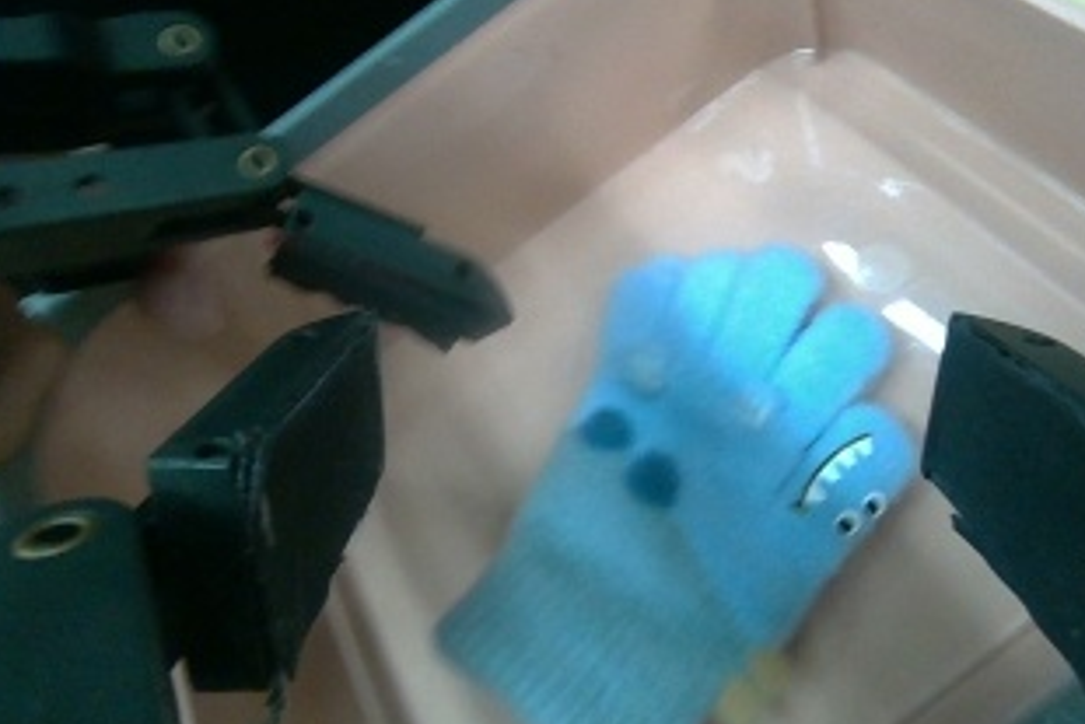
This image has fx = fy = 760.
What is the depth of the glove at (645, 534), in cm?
18.5
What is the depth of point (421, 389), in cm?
24.8
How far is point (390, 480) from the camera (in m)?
0.237
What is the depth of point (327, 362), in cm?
8.1
